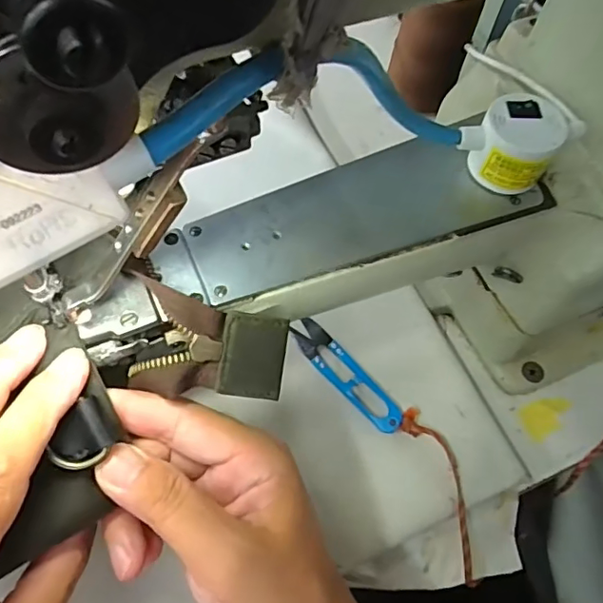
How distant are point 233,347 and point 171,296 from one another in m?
0.03

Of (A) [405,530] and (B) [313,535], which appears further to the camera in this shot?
(A) [405,530]

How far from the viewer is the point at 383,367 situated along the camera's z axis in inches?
14.29

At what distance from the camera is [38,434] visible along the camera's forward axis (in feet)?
0.63

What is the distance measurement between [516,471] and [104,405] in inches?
9.96

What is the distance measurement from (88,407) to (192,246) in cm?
8.1

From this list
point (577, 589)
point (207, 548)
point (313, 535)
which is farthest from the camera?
point (577, 589)

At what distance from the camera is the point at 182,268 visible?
24.0 cm

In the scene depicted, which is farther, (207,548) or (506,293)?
(506,293)

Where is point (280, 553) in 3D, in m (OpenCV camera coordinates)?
(-0.008, 0.098, 0.215)

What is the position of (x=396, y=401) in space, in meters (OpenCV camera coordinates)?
(0.061, 0.065, 0.358)

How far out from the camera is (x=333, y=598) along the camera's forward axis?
8.97 inches

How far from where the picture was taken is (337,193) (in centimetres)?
26.5

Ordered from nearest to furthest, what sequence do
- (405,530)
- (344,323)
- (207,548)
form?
(207,548), (405,530), (344,323)

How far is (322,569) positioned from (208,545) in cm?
5.3

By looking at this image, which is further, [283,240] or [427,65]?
[427,65]

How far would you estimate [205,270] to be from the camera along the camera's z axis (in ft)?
0.79

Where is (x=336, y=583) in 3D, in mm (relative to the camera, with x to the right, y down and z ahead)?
(15, 119, 233)

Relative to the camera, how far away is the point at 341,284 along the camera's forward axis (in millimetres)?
254

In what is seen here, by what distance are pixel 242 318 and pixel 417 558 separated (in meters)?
0.21

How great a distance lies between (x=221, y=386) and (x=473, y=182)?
0.513 ft

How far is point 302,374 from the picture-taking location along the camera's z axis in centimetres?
35.9

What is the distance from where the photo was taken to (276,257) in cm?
24.6
